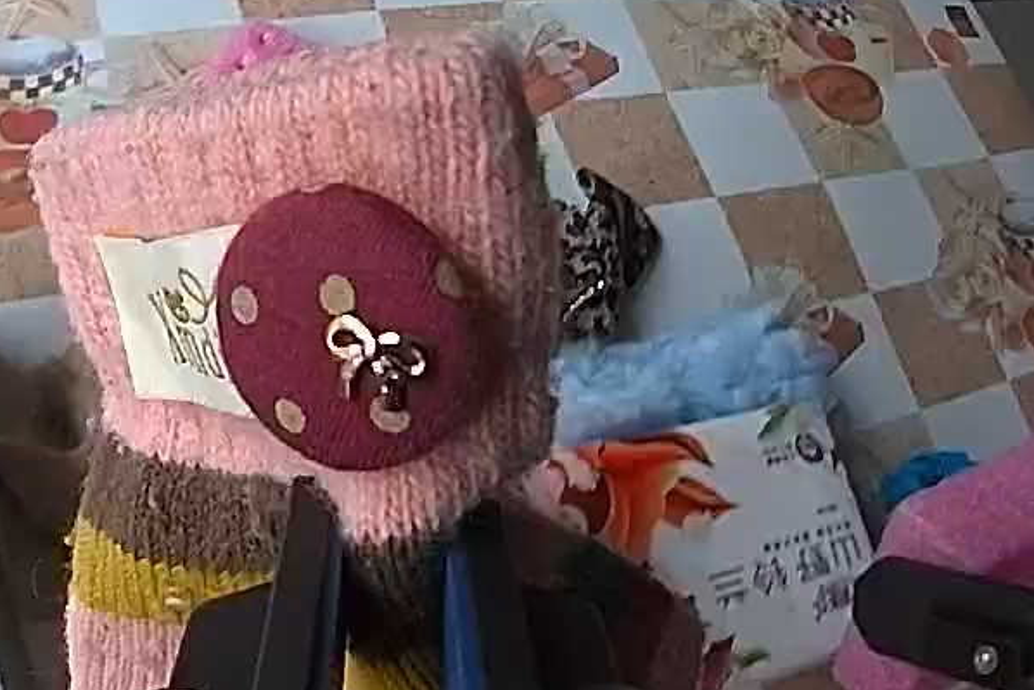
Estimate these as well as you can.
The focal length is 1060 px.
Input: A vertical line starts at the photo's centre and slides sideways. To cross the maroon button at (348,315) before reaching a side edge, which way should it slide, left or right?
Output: left
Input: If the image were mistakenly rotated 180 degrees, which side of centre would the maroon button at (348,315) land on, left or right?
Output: right
